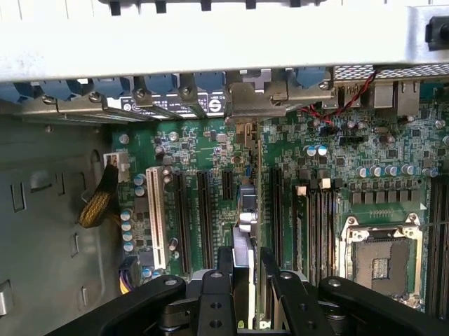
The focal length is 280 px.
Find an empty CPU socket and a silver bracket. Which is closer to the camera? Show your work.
Empty CPU socket: at (382, 260), depth ≈ 24.9 cm
Silver bracket: at (256, 101), depth ≈ 12.7 cm
Depths: 12.7 < 24.9
Closer to the camera: silver bracket
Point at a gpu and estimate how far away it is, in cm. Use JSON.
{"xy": [254, 211], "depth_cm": 15.0}
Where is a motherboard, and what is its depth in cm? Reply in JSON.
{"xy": [211, 155], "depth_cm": 23.5}
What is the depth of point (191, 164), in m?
0.236
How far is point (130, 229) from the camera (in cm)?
23.8
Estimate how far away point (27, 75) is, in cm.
7.9
